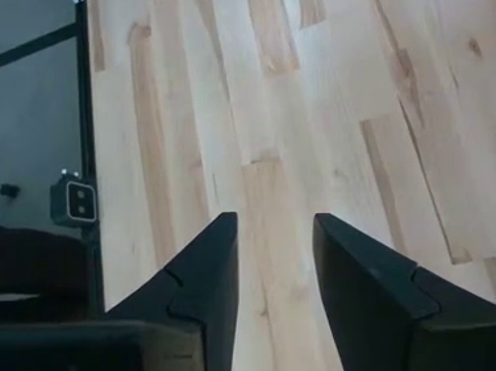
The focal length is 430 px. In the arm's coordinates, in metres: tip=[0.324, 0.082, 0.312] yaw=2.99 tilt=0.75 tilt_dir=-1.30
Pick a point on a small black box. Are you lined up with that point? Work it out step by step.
Small black box: at (76, 200)
Going straight down, the gripper lands at: (379, 278)
Error right in the image ≈ -0.316 m
Error up in the image ≈ 0.085 m
Image right, in the arm's axes = (cos(yaw), sin(yaw)) = (cos(2.99), sin(2.99)) = (-0.989, 0.151)
Image up, in the arm's axes = (-sin(yaw), cos(yaw)) = (-0.151, -0.989)
Move = error right * image right + error up * image up = -0.316 * (-0.989, 0.151) + 0.085 * (-0.151, -0.989) = (0.300, -0.132) m
Goal = tip + move = (0.324, 0.082) + (0.300, -0.132) = (0.624, -0.050) m
Length of the move = sqrt(0.300^2 + (-0.132)^2) = 0.328 m
Lined up (within 0.02 m)? 0.328 >= 0.02, so no
